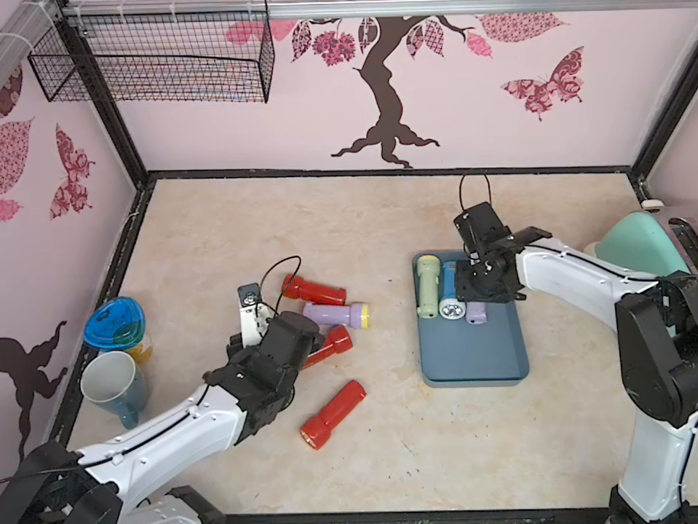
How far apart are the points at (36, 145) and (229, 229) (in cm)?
39.3
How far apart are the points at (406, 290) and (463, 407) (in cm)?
24.4
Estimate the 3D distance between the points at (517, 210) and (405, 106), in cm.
33.9
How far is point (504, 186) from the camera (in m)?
1.220
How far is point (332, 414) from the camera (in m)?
0.846
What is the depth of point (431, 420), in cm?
87.8
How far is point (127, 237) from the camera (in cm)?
118.9
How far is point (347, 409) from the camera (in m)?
0.864
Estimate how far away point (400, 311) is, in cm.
100.5
